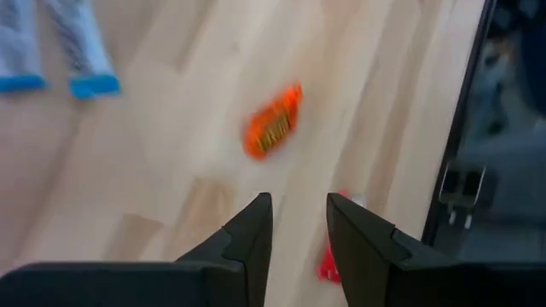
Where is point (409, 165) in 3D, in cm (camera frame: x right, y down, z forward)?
(16.3, 1.1, 33.3)

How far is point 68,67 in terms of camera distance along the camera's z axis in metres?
0.217

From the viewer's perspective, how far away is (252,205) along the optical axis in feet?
0.305

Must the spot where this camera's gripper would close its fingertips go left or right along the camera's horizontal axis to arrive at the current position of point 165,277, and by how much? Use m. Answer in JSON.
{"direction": "left", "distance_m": 0.024}

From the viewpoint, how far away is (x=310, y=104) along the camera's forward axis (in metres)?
0.291

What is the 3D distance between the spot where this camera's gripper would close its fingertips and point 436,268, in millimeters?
67

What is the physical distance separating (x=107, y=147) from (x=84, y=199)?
0.044 m

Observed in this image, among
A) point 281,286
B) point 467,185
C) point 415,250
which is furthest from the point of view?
point 467,185

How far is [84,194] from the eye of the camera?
0.722 feet

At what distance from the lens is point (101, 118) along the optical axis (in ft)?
0.741

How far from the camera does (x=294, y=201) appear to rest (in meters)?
0.281

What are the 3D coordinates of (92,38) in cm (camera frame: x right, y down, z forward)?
(-14.7, -9.4, 21.9)

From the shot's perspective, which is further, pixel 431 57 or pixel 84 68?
pixel 431 57

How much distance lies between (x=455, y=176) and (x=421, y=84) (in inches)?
4.65

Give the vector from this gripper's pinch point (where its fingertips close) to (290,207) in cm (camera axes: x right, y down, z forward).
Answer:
(0.5, 3.3, 17.0)

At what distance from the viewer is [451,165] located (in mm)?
330

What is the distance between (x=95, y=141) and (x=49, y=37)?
87mm

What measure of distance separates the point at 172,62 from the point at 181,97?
32 millimetres

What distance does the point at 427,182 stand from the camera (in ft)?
1.118

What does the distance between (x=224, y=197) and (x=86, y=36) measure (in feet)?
0.571

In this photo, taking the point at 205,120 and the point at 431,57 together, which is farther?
the point at 431,57

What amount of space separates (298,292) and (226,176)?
139mm

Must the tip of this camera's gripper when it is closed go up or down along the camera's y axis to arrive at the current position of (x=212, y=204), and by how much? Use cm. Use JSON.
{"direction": "down", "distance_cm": 2.5}

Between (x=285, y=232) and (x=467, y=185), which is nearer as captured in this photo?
(x=285, y=232)

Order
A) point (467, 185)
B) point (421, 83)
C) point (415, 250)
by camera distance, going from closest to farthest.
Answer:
point (415, 250) < point (467, 185) < point (421, 83)

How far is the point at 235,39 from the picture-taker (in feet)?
0.874

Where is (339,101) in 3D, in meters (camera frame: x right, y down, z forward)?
(0.070, -0.059, 0.303)
